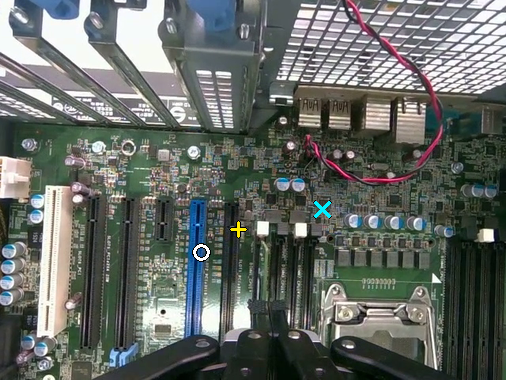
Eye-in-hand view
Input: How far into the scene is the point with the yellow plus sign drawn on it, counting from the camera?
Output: approximately 195 millimetres
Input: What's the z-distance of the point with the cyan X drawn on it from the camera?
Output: approximately 199 millimetres
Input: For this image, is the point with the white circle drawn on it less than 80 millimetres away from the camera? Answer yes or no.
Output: no
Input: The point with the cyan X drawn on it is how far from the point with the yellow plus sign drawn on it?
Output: approximately 55 millimetres
